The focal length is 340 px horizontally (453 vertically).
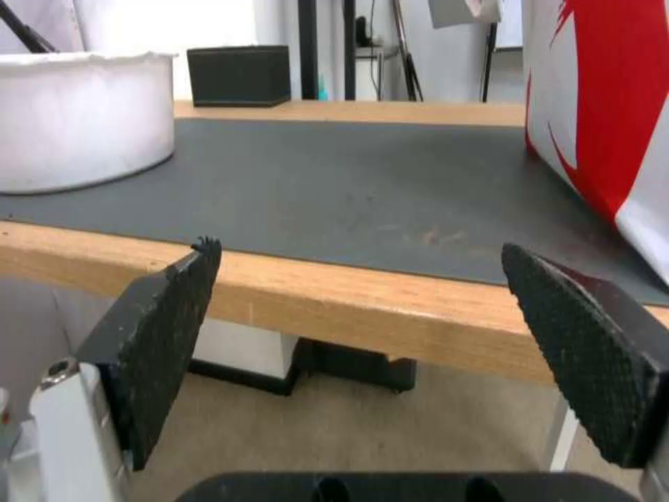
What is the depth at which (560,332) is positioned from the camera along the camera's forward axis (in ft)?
0.308

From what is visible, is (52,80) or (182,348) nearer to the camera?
(182,348)

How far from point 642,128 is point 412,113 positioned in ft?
1.524

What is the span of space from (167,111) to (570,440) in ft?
3.322

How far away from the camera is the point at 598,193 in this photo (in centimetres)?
21.4

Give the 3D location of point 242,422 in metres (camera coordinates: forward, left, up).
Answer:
(1.116, 0.305, -0.430)

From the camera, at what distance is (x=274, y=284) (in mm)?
203

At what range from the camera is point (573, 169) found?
241 mm

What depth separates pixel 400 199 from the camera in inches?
11.67

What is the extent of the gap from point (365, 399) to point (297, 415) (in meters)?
0.235

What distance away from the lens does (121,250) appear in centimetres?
24.2

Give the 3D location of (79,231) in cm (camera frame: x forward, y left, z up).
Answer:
(26.6, 20.2, 1.0)

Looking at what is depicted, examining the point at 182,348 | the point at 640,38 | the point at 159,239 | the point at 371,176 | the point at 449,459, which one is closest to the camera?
the point at 182,348

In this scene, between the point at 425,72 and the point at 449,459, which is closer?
the point at 449,459

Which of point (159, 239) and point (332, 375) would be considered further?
point (332, 375)

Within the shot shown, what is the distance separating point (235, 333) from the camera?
1192mm

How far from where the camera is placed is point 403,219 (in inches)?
10.36

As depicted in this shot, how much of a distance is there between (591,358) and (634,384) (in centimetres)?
1.2

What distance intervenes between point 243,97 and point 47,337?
0.888 metres

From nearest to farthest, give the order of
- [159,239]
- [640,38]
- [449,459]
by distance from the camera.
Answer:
[640,38]
[159,239]
[449,459]

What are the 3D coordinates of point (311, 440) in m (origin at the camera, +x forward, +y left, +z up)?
(1.054, 0.073, -0.449)

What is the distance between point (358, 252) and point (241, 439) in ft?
3.293

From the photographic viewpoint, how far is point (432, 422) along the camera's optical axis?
1087 millimetres
